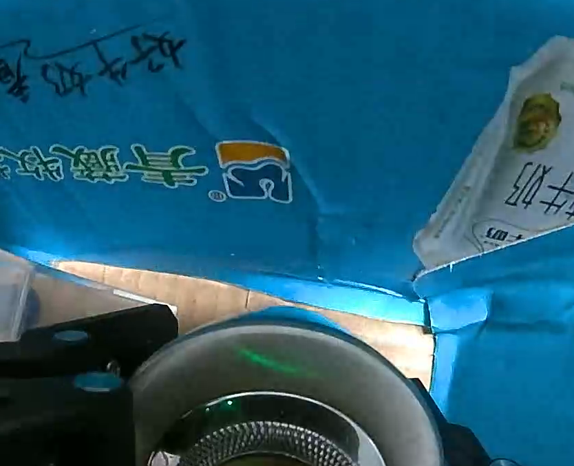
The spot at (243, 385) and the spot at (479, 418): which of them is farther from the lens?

spot at (479, 418)

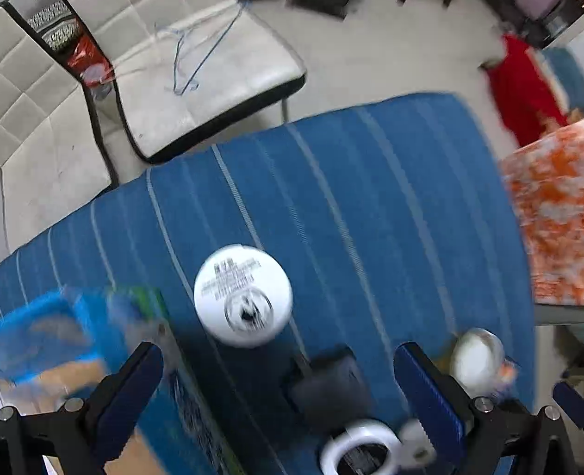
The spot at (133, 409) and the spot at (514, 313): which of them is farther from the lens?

spot at (514, 313)

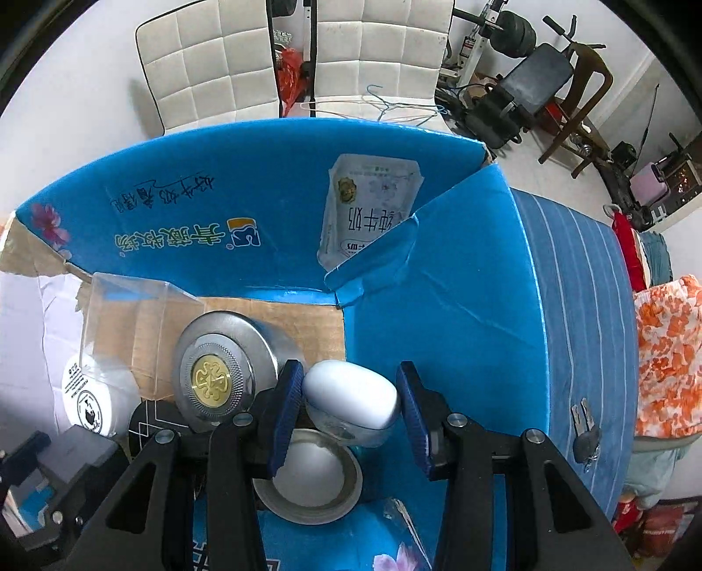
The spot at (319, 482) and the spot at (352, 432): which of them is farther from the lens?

spot at (319, 482)

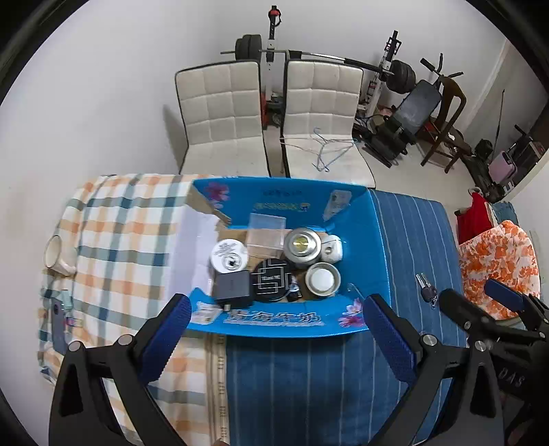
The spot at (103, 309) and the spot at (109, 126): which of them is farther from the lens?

spot at (109, 126)

